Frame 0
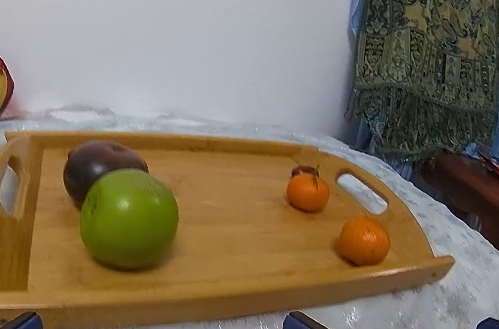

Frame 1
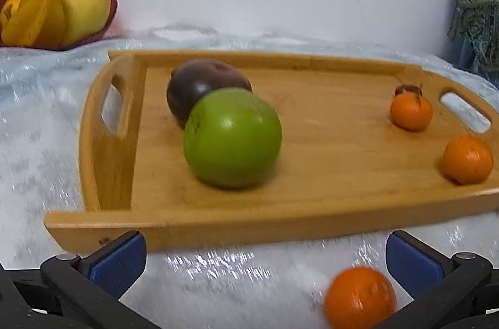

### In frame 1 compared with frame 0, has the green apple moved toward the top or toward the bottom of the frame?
toward the top

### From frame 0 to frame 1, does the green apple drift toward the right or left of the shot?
right

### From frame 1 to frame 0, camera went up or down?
up

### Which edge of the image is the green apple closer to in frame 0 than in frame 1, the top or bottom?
bottom

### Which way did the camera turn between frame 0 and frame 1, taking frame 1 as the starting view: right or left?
right

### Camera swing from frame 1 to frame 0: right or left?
right

